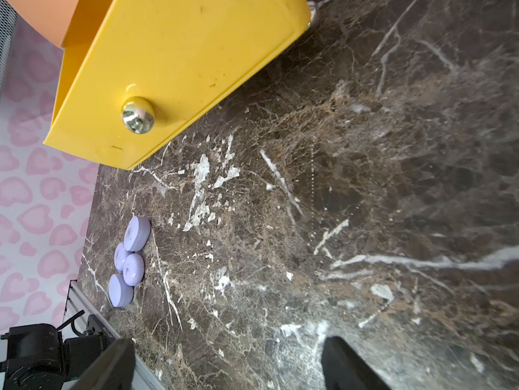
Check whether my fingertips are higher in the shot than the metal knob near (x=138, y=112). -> no
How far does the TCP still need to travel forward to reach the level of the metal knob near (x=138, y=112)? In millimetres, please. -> about 110 millimetres
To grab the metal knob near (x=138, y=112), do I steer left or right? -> left
